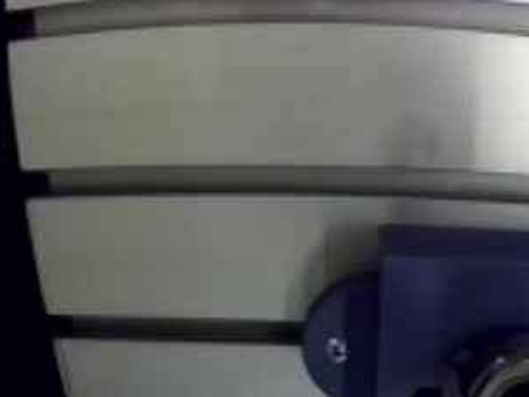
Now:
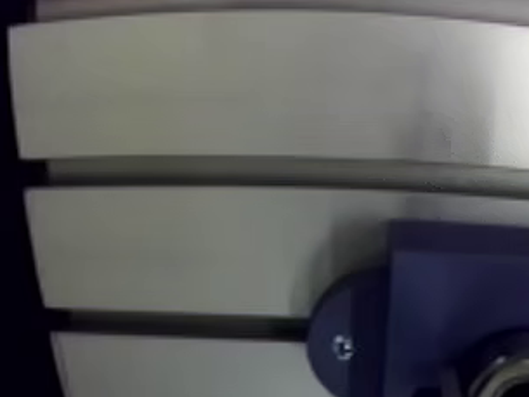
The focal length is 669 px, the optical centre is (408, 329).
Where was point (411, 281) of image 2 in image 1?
[401, 284]
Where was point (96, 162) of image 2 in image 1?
[95, 172]
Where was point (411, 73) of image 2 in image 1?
[399, 82]
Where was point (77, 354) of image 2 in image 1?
[79, 359]
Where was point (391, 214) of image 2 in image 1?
[381, 219]
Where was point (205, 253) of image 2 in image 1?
[202, 260]
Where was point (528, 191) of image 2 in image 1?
[515, 195]
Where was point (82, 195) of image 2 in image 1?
[82, 204]
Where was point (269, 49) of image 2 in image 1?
[261, 61]
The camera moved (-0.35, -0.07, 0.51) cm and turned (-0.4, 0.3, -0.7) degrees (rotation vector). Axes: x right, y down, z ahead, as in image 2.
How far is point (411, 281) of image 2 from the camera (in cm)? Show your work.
Same point in image 1: (401, 284)
Lens distortion: small
With the camera's turn undone = (401, 284) rotated by (0.4, -0.3, 0.7) degrees = (398, 279)
Disparity in x = 398 - 411 = -13 px
Pixels from centre = 398 - 408 = -10 px
Depth = (focal length · move right - pixels from centre · move ahead) / disparity = (669 · (-0.35) - (-10) · 0.51) / (-13) = (-234.15 - (-5.1)) / (-13) = -229.05 / (-13) = 17.6 cm
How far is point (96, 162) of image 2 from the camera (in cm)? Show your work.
Same point in image 1: (95, 172)
Lens distortion: too large to triangulate
Depth ≈ 18.1 cm
